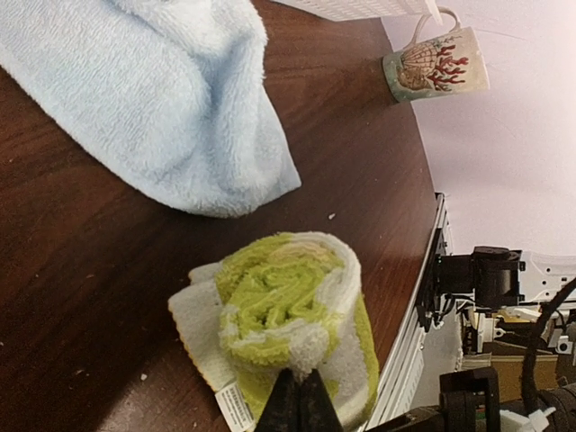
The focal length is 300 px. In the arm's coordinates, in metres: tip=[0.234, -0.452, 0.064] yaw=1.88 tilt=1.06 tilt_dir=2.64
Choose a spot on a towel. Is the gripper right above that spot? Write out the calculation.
Towel: pixel (268, 310)
Going straight down, the gripper lands at: (220, 361)
Error right in the image ≈ -0.010 m (measured in the arm's xy plane; from this camera angle, the point appears right of the landing spot)
Error up in the image ≈ 0.025 m
Image right, in the arm's axes = (cos(yaw), sin(yaw)) = (cos(1.88), sin(1.88)) = (-0.304, 0.953)
Image up, in the arm's axes = (-sin(yaw), cos(yaw)) = (-0.953, -0.304)
Move = error right · image right + error up · image up = -0.010 · (-0.304, 0.953) + 0.025 · (-0.953, -0.304) = (-0.021, -0.017) m
Target = tip + move = (0.234, -0.452) + (-0.021, -0.017) = (0.213, -0.469) m
Distance to move = √((-0.021)² + (-0.017)²) = 0.027 m
Lined up (within 0.02 m)? 0.027 ≥ 0.02, so no
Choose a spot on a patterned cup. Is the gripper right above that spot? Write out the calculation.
Patterned cup: pixel (445, 65)
Going straight down, the gripper lands at: (220, 361)
Error right in the image ≈ 0.247 m
Error up in the image ≈ 0.301 m
Image right, in the arm's axes = (cos(yaw), sin(yaw)) = (cos(1.88), sin(1.88)) = (-0.304, 0.953)
Image up, in the arm's axes = (-sin(yaw), cos(yaw)) = (-0.953, -0.304)
Move = error right · image right + error up · image up = 0.247 · (-0.304, 0.953) + 0.301 · (-0.953, -0.304) = (-0.362, 0.144) m
Target = tip + move = (0.234, -0.452) + (-0.362, 0.144) = (-0.128, -0.308) m
Distance to move = √((-0.362)² + 0.144²) = 0.390 m
Lined up (within 0.02 m)? 0.390 ≥ 0.02, so no
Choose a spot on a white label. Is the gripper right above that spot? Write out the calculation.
White label: pixel (237, 413)
Going straight down, the gripper lands at: (220, 361)
Error right in the image ≈ 0.013 m
Error up in the image ≈ -0.031 m
Image right, in the arm's axes = (cos(yaw), sin(yaw)) = (cos(1.88), sin(1.88)) = (-0.304, 0.953)
Image up, in the arm's axes = (-sin(yaw), cos(yaw)) = (-0.953, -0.304)
Move = error right · image right + error up · image up = 0.013 · (-0.304, 0.953) + (-0.031) · (-0.953, -0.304) = (0.026, 0.022) m
Target = tip + move = (0.234, -0.452) + (0.026, 0.022) = (0.260, -0.430) m
Distance to move = √(0.026² + 0.022²) = 0.034 m
Lined up (within 0.02 m)? 0.034 ≥ 0.02, so no
